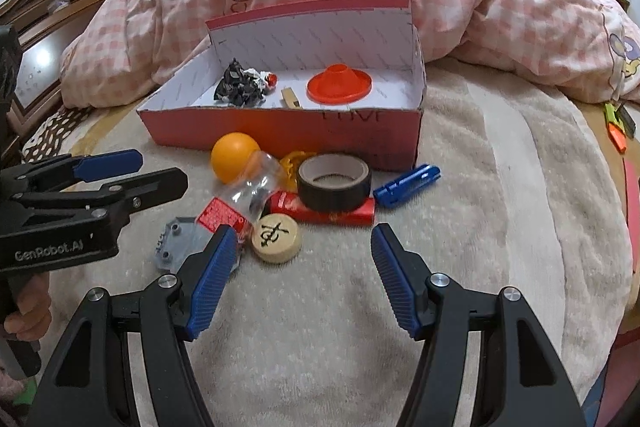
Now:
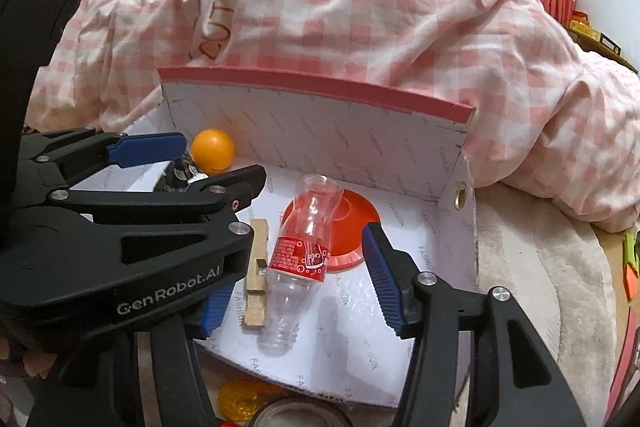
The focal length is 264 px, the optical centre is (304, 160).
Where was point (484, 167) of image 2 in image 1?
[435, 37]
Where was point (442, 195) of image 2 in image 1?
[412, 62]
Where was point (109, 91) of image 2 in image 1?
[162, 52]
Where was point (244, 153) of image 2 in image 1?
[276, 67]
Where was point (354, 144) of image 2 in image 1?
[345, 39]
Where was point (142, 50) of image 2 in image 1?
[189, 15]
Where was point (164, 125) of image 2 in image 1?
[213, 61]
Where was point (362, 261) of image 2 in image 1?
[361, 98]
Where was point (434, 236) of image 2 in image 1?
[410, 85]
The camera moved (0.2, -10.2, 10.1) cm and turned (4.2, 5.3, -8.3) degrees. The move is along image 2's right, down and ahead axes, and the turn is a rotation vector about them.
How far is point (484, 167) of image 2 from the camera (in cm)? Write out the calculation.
Same point in image 1: (435, 37)
Lens distortion: too large to triangulate
Depth by eye ~ 16.8 cm
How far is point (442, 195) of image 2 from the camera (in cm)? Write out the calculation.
Same point in image 1: (412, 62)
Lens distortion: too large to triangulate
Depth by eye ~ 18.9 cm
